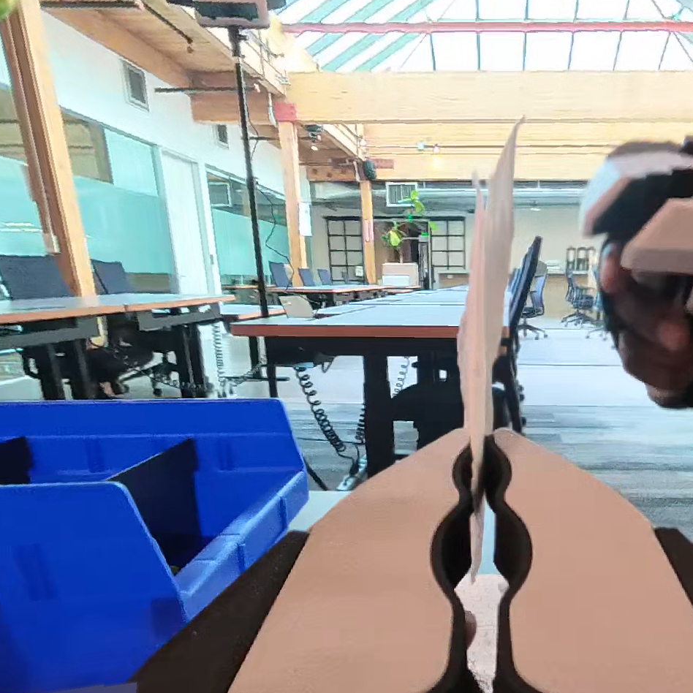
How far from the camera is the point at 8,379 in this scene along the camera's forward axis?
18.646 ft

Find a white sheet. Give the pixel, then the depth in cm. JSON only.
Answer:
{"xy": [487, 305], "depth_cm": 11.7}

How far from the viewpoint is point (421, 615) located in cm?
7.4

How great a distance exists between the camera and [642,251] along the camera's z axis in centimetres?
16.1

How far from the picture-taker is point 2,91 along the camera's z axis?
5.861 m

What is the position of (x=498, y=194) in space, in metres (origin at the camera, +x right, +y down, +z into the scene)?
(0.030, -0.028, 0.117)

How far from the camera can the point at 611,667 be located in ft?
0.197

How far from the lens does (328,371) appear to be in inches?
196.69

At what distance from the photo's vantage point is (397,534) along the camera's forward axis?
0.091 m

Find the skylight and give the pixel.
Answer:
(506,2)

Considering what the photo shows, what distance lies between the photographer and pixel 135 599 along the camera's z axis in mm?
254
